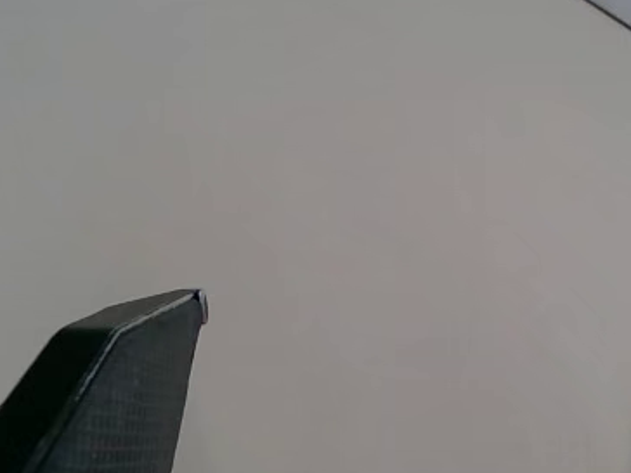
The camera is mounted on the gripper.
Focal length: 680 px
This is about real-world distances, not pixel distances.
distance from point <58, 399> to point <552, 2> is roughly 656 mm
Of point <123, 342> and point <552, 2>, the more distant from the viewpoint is point <552, 2>.
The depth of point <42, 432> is 62 mm.
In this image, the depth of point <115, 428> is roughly 72 mm.
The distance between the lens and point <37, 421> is 63 mm.
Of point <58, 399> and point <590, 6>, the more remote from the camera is point <590, 6>.
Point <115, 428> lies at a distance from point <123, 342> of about 9 mm.
